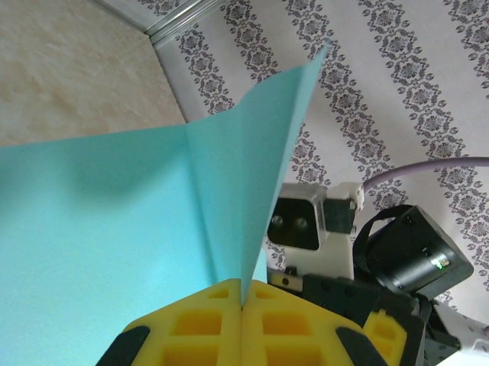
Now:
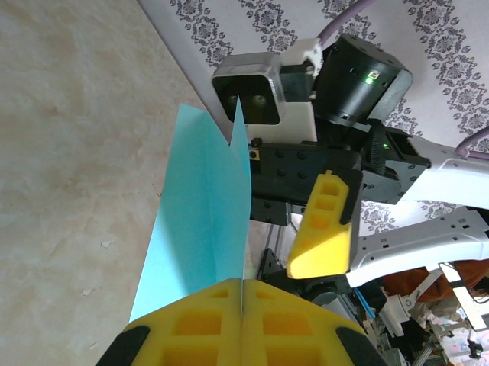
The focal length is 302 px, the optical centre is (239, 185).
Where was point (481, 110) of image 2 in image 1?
out of view
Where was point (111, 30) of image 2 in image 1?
[145, 124]
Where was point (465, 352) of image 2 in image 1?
out of view
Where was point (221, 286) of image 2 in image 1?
on the gripper
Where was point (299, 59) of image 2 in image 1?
moved
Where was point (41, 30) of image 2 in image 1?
[82, 123]
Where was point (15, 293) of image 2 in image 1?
out of view
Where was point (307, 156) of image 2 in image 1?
moved
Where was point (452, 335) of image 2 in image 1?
out of view
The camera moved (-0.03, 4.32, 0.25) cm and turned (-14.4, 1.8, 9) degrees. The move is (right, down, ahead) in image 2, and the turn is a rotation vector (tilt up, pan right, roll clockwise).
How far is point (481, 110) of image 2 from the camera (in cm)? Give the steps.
Same point in image 1: out of view, so can't triangulate
Estimated depth ≈ 62.6 cm
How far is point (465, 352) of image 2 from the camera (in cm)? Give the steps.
Same point in image 1: out of view, so can't triangulate
Estimated depth ≈ 388.1 cm
